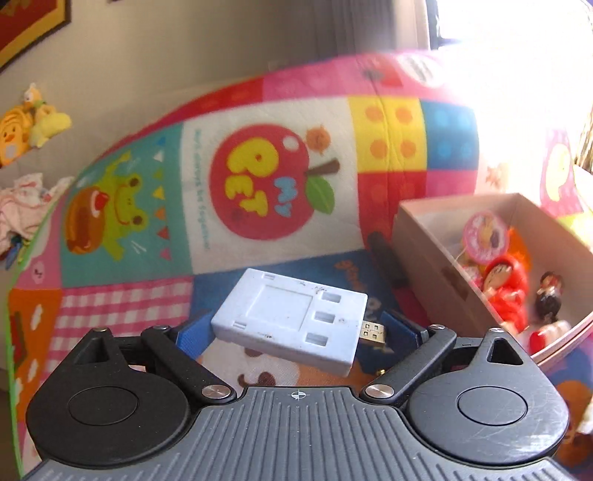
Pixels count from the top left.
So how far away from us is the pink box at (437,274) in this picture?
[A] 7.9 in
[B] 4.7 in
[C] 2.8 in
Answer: A
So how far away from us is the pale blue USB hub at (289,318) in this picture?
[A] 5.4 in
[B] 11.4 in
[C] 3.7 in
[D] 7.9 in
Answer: A
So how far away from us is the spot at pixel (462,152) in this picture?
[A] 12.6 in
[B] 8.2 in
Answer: A
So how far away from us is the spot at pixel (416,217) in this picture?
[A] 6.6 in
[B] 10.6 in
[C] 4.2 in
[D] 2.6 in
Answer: B
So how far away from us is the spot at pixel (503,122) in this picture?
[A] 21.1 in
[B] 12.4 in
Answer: B
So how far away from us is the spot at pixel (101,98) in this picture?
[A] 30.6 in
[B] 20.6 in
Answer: A
